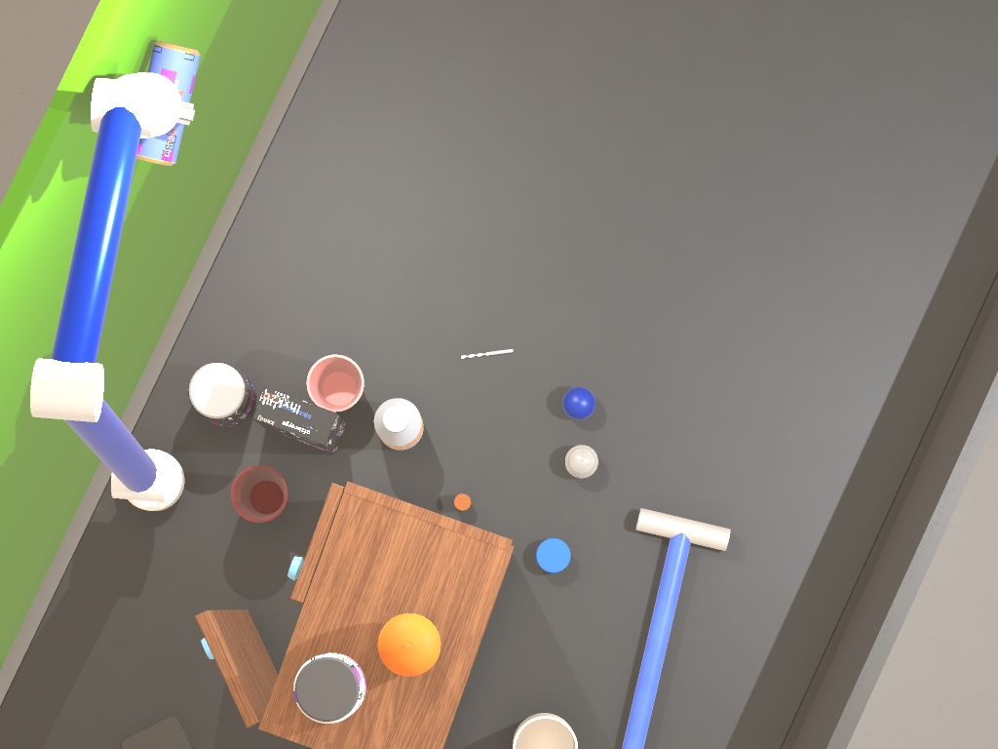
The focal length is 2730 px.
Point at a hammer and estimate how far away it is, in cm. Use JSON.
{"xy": [665, 608], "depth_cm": 323.9}
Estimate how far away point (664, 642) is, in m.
3.238
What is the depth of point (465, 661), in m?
2.804
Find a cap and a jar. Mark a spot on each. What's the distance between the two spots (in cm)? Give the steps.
Cap: at (462, 502), depth ≈ 325.0 cm
Jar: at (222, 394), depth ≈ 315.2 cm
Difference across the image ≈ 30.5 cm
Depth difference = 325.0 - 315.2 = 9.8 cm
Distance = √(difference across the image² + depth difference²) = √(30.5² + 9.8²) = 32.0 cm
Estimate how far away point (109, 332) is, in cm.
366.7
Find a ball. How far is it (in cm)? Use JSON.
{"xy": [579, 403], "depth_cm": 324.5}
